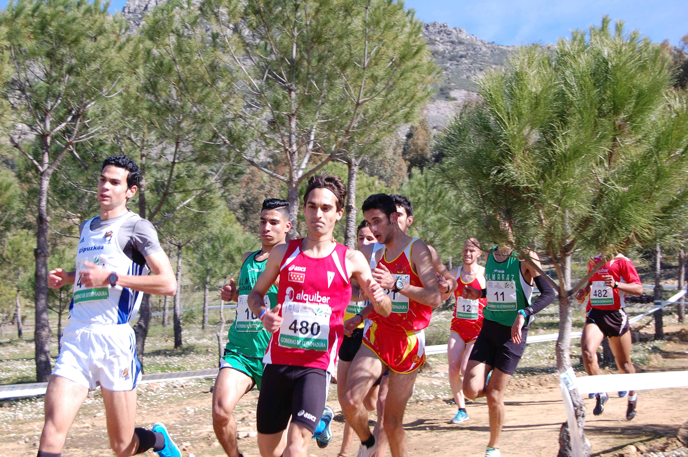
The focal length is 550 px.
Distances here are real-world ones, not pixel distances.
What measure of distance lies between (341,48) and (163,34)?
370cm

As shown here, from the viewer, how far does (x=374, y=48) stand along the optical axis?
9.87m

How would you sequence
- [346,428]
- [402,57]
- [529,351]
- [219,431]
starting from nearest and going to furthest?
[219,431], [346,428], [402,57], [529,351]

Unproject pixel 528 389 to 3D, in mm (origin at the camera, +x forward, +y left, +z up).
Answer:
(8633, -2923, -2540)

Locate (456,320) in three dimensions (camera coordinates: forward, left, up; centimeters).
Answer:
(628, -130, -106)

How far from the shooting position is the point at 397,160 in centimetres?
5053

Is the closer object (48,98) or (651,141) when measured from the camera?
(651,141)

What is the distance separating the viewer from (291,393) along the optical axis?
3182 mm

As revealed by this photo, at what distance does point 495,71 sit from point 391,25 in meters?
6.12

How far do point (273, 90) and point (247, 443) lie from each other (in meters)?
6.67

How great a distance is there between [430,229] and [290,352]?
41.9ft

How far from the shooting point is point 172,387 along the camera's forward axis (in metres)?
9.40

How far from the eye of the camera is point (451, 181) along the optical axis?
14.9ft

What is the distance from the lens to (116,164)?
3.46 metres

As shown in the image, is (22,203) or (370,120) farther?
(22,203)

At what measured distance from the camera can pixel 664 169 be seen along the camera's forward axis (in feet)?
12.3

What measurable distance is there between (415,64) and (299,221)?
748 centimetres

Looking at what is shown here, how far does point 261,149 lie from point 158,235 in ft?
23.8

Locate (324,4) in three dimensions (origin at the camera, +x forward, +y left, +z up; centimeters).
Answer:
(972, 35, 399)

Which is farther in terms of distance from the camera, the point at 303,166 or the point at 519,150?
the point at 303,166

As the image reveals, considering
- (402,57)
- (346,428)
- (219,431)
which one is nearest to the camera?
(219,431)

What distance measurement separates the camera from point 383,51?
9883 millimetres

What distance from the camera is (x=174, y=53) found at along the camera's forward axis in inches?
419
